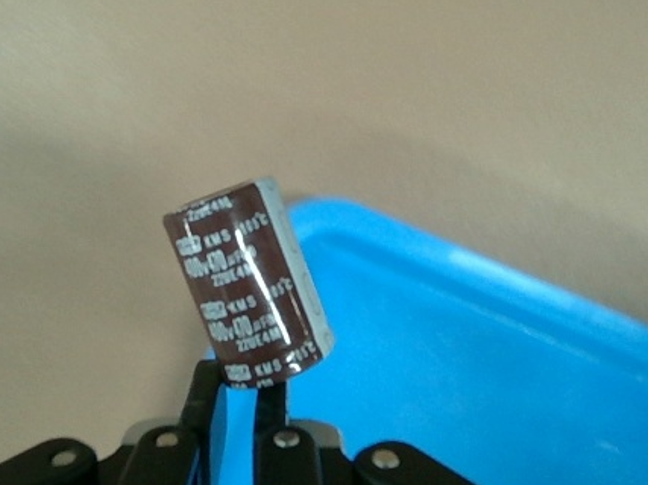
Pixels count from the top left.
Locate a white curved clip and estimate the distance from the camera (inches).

not in this picture

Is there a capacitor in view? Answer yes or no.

yes

